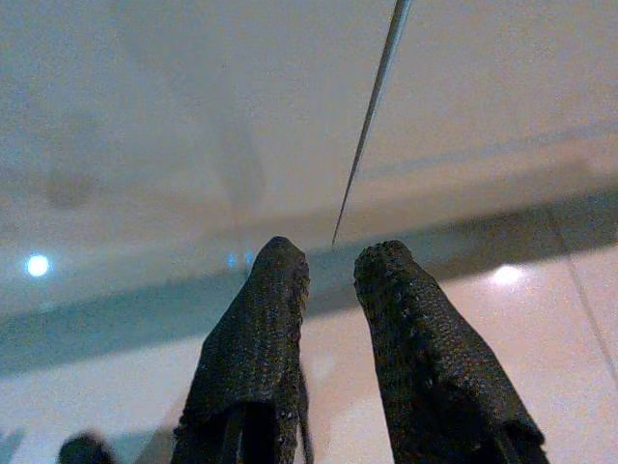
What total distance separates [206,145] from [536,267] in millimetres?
656

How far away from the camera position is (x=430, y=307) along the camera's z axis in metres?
0.069

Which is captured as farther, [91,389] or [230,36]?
[91,389]

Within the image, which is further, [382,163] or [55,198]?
[382,163]

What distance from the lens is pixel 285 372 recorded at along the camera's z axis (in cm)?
6.2

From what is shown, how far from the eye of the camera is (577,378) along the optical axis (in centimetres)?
61.9

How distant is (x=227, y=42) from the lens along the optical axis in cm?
15.2

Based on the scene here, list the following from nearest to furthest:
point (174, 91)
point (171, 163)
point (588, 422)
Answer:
point (174, 91)
point (171, 163)
point (588, 422)

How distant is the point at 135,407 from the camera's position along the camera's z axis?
0.608 m

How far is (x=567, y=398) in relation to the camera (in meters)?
0.610

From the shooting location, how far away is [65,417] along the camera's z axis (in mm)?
606

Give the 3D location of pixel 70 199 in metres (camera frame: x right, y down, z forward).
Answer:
(-0.155, -0.016, 0.251)

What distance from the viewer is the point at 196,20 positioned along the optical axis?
139mm

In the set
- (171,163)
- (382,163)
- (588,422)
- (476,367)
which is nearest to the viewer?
(476,367)

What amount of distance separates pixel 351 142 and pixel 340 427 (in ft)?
1.644

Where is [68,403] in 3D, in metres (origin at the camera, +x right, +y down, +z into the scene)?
(-0.382, 0.286, 0.611)

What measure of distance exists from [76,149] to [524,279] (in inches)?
27.43

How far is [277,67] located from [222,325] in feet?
0.450

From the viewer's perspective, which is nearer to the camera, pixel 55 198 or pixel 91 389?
pixel 55 198

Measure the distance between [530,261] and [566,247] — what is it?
7.3 centimetres

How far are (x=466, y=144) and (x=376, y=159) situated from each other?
76mm

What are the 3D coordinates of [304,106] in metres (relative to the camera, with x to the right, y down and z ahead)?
(-0.001, -0.064, 0.208)

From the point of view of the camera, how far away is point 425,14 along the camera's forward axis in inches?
6.43
